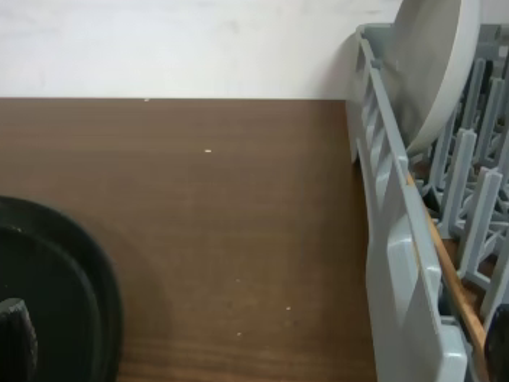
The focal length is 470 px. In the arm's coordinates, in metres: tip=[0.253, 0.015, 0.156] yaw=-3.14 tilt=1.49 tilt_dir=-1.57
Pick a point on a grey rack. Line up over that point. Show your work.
Grey rack: pixel (398, 284)
Spot straight below the gripper: below the image
Error right in the image ~ 0.073 m
Error up in the image ~ 0.116 m
Image right, in the arm's axes = (cos(yaw), sin(yaw)) = (cos(-3.14), sin(-3.14)) = (-1.000, -0.002)
Image up, in the arm's axes = (-sin(yaw), cos(yaw)) = (0.002, -1.000)
Move = error right * image right + error up * image up = 0.073 * (-1.000, -0.002) + 0.116 * (0.002, -1.000) = (-0.073, -0.116) m
Goal = tip + move = (0.253, 0.015) + (-0.073, -0.116) = (0.180, -0.101) m
Length of the move = sqrt((-0.073)**2 + (-0.116)**2) = 0.137 m
Lined up before moving (within 0.02 m)? 0.137 >= 0.02, so no
